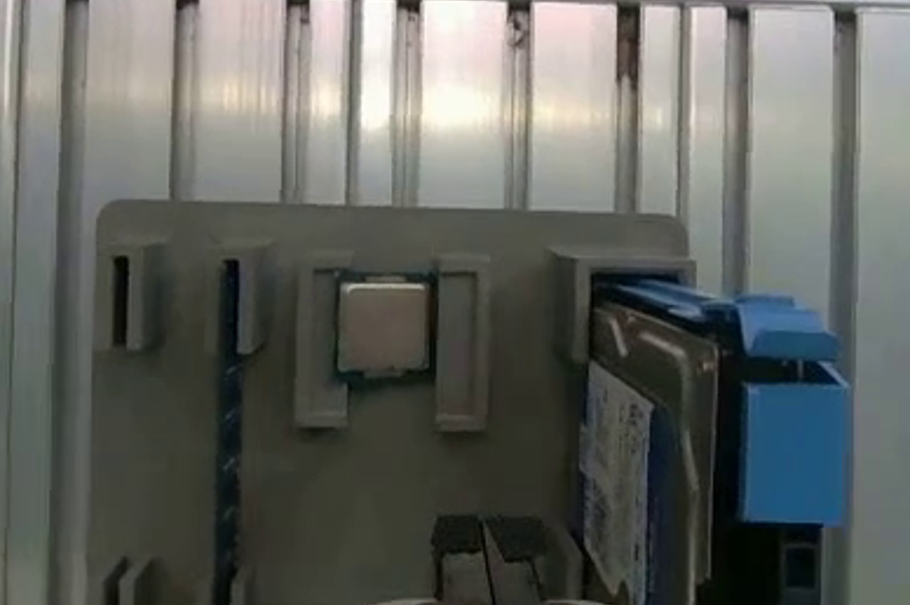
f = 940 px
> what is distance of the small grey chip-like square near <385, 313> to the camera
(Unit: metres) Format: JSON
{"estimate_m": 0.317}
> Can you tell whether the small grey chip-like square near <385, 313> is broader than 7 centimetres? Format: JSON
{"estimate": false}
